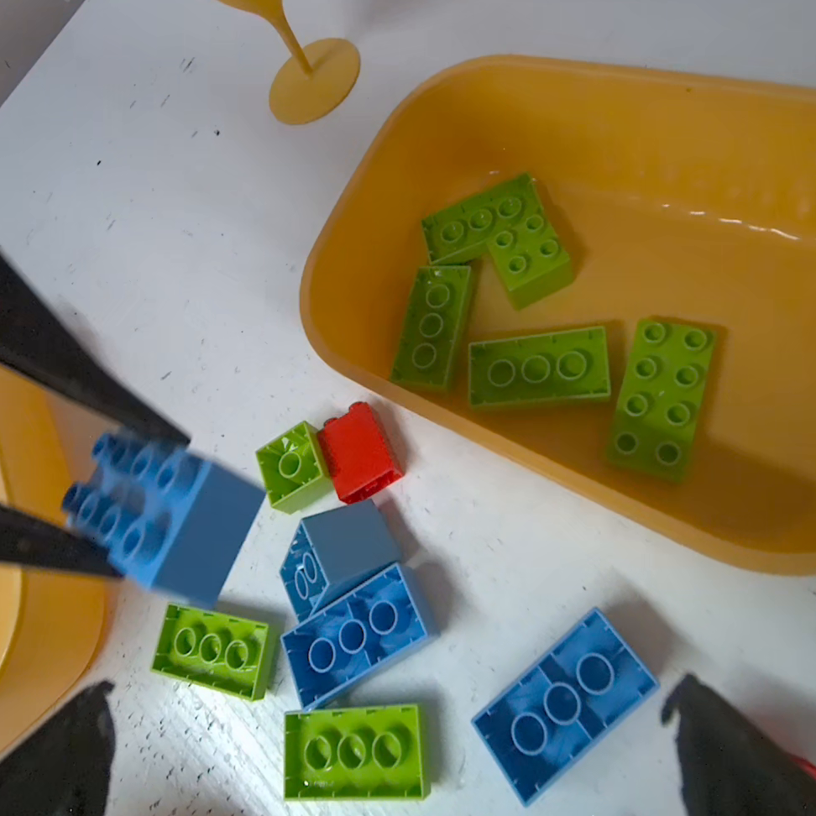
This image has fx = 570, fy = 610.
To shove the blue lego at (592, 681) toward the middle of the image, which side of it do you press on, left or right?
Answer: right
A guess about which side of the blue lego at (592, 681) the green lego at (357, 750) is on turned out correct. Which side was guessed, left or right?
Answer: left
